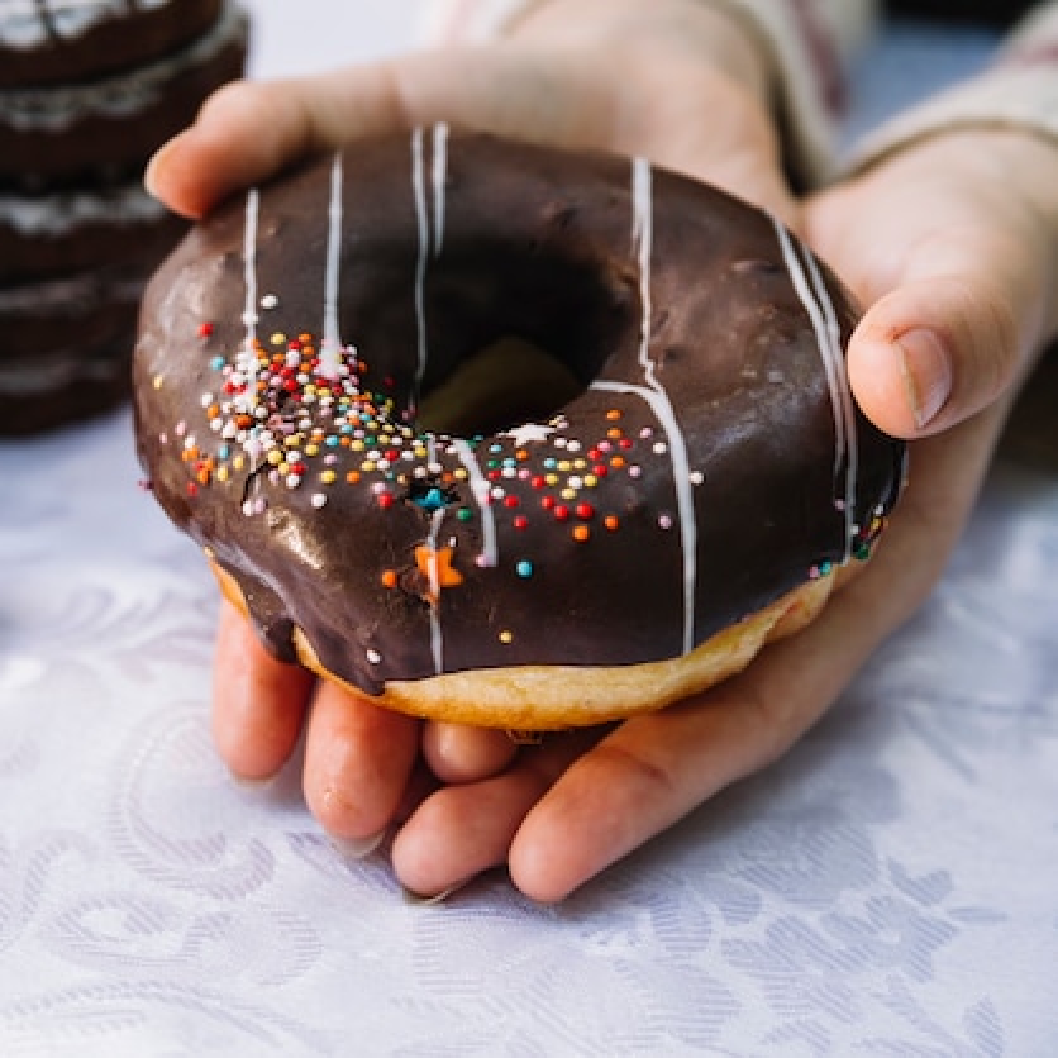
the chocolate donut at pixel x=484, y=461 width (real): 0.094 meters
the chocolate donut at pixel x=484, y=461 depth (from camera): 0.299 meters
